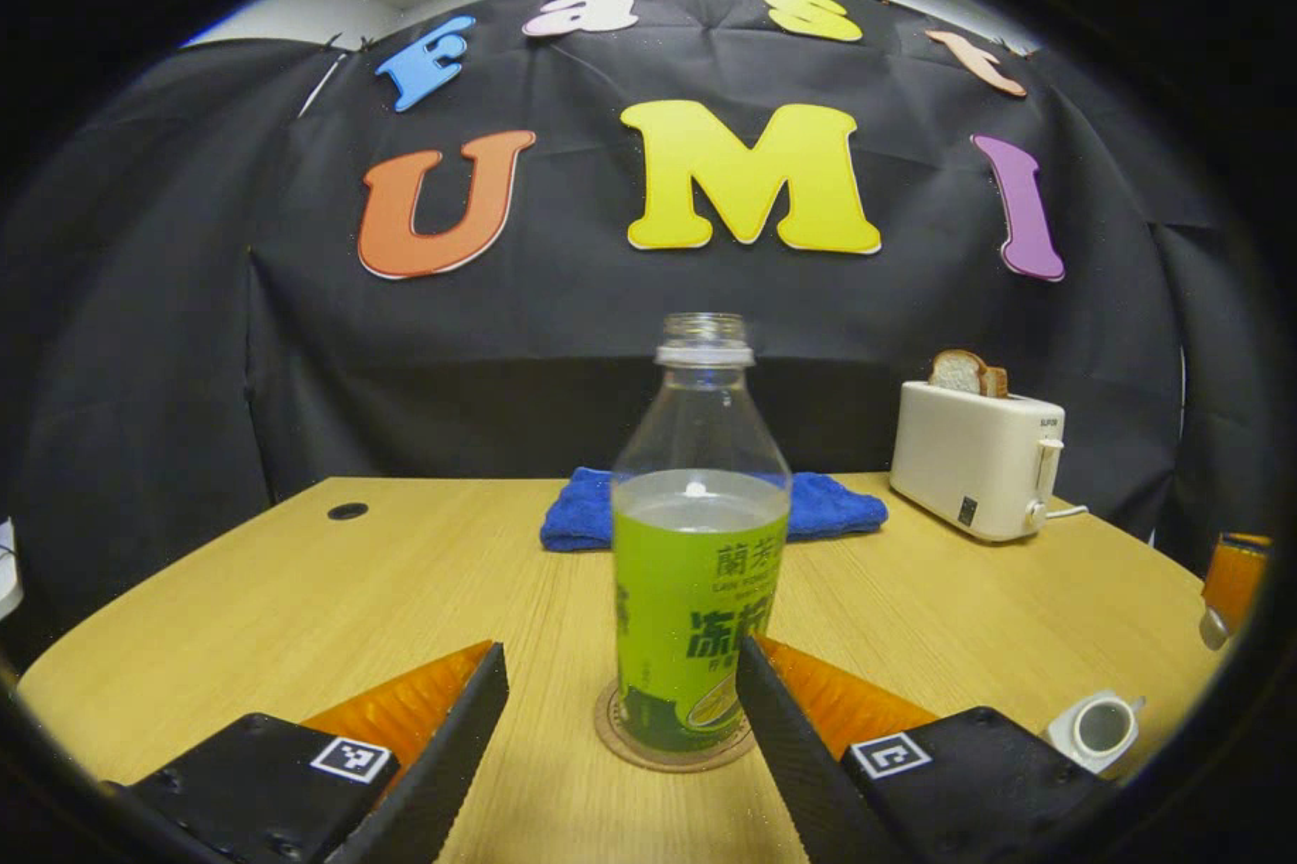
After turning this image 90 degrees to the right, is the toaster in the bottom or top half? bottom
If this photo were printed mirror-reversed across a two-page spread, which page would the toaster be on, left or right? left
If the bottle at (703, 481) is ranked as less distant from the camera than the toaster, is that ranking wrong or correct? correct
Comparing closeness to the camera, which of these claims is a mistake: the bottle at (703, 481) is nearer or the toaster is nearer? the toaster is nearer
